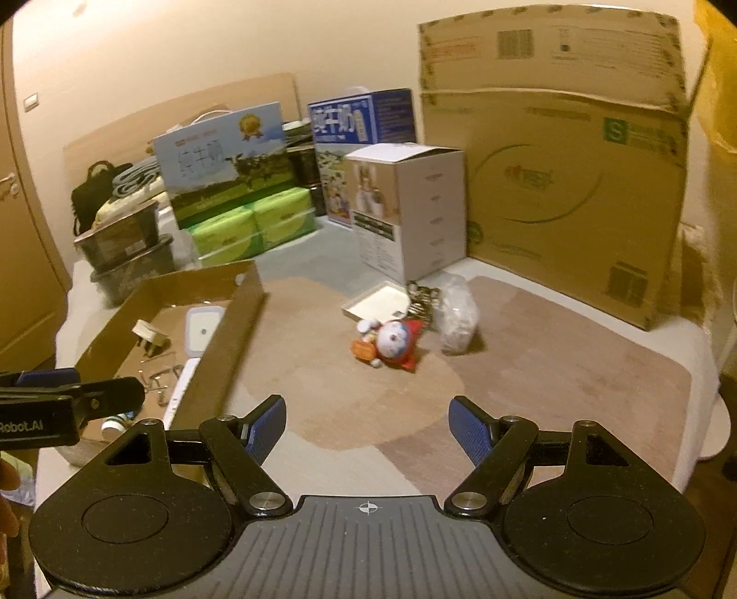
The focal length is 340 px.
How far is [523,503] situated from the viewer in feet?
0.175

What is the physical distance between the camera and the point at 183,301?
52.3 cm

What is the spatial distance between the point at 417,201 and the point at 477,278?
0.474 ft

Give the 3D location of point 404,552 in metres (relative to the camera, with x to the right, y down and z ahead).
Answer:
(0.006, 0.037, 0.045)

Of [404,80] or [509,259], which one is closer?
[509,259]

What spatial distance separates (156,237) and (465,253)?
606 mm

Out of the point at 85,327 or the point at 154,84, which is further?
the point at 154,84

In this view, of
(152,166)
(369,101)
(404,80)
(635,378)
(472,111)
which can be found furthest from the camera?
(404,80)

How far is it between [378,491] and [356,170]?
41.0 cm

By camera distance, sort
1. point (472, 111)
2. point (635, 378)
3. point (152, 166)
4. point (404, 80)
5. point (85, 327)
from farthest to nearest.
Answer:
point (404, 80) → point (152, 166) → point (85, 327) → point (472, 111) → point (635, 378)

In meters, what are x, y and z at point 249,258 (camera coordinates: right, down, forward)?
(-0.233, -0.120, 0.651)

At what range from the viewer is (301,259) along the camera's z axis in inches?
24.15

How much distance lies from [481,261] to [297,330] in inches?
12.11

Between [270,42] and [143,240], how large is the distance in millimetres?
1612

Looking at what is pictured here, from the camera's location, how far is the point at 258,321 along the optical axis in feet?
1.537

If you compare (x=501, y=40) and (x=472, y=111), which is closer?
(x=501, y=40)

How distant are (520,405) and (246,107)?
73.17 inches

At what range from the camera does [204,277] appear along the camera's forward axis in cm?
50.2

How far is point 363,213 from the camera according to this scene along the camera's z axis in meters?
0.501

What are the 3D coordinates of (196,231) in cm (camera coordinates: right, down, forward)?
(-31.5, -16.0, 56.7)

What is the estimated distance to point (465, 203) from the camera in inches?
19.35

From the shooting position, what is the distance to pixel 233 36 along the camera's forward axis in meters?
1.268

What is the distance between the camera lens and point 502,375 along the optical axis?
13.14 inches
